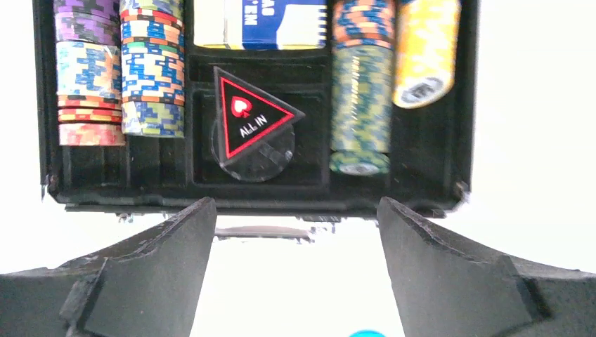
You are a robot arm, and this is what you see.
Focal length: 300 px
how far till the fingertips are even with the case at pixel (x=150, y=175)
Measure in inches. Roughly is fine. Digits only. 2
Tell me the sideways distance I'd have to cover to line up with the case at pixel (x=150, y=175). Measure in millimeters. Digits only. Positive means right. -110
